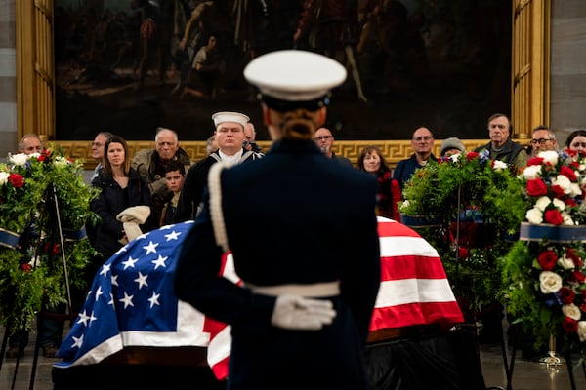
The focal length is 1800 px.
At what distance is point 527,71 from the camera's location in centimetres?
2192

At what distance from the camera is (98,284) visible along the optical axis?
1169 centimetres

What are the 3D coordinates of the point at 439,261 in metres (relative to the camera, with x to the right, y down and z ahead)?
(0.96, 0.44, 11.85)

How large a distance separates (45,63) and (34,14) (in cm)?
64

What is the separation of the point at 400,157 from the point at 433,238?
925cm

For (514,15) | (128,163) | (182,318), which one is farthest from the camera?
(514,15)

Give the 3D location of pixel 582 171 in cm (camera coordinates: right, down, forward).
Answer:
(175, -14, 1087)

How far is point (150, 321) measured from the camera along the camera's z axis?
445 inches

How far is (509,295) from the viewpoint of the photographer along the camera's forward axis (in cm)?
1106

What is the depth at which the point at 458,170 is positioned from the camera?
487 inches

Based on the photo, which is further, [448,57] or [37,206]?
[448,57]

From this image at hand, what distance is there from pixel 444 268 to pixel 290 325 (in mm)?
7643

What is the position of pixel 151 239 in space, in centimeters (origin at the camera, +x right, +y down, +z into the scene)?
(-92, 29, 1172)

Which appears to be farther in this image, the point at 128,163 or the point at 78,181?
the point at 128,163

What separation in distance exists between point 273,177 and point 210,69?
18.1 metres

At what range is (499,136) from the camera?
54.9ft

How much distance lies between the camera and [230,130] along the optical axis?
13.1 metres

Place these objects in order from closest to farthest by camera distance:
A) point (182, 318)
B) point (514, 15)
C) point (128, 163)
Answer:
point (182, 318), point (128, 163), point (514, 15)

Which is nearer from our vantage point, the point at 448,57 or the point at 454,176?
the point at 454,176

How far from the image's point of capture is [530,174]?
10.7 metres

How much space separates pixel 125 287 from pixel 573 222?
9.54 feet

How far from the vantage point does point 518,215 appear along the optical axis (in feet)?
35.5

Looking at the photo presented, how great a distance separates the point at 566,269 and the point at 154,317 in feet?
8.61
